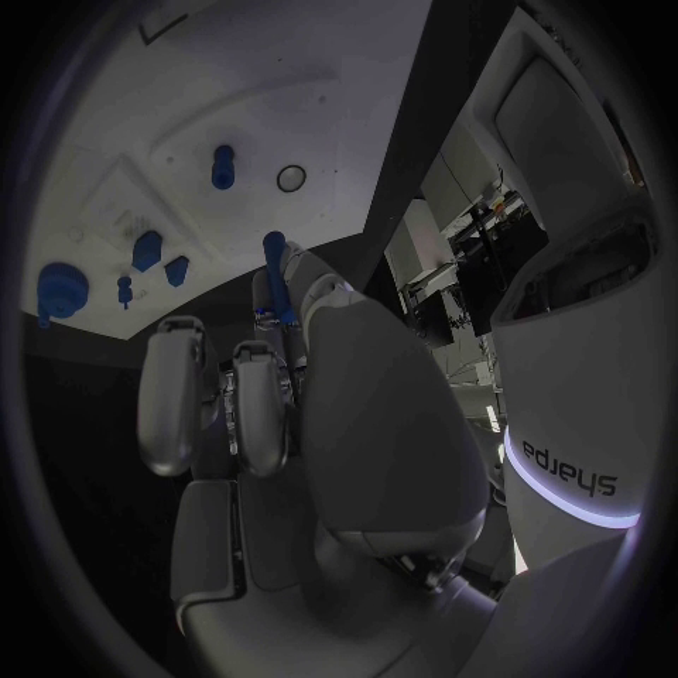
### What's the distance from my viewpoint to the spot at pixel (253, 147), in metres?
Roughly 0.088 m.

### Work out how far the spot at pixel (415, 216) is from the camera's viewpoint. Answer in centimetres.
Roughly 126.7 cm.

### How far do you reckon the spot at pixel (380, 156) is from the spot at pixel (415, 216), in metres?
Roughly 1.418 m.

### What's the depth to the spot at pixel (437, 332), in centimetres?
Roughly 139.6 cm.

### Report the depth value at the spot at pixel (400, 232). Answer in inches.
Roughly 50.9 in.

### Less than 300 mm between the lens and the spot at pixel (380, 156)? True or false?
True.

